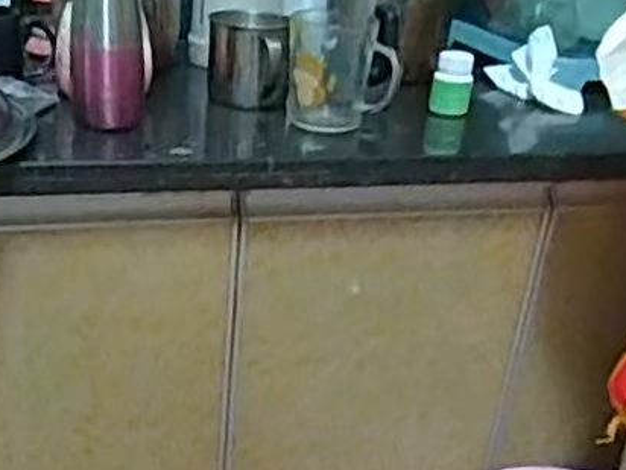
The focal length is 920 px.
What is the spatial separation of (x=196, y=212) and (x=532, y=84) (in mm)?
470

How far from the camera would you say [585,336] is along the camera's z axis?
1126 mm

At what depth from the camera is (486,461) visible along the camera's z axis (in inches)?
44.16

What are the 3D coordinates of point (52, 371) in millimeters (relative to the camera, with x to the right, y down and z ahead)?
(-263, 137, 899)

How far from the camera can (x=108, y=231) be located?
870 mm

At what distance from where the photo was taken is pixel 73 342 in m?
0.898

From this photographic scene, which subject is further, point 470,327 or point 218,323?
point 470,327

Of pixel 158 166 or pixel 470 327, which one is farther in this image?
pixel 470 327

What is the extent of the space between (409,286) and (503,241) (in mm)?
111

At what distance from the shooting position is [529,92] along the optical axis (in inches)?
45.00

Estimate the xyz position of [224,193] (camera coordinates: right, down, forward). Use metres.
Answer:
(-0.087, -0.038, 0.895)

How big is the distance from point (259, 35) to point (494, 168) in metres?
0.283

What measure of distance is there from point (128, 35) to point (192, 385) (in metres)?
0.359

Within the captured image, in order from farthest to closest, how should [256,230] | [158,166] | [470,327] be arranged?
[470,327] → [256,230] → [158,166]

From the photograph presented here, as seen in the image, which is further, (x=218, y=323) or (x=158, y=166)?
(x=218, y=323)

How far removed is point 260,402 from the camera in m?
1.007

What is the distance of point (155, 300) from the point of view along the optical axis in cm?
91.6

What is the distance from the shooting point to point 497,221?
1000 mm

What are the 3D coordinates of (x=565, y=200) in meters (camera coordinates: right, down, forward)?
(0.280, -0.035, 1.065)

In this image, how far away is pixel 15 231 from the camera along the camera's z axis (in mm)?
832

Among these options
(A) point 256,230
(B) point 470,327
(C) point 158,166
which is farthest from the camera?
(B) point 470,327

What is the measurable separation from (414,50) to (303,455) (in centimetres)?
50.6

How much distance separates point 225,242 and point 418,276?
0.218 m
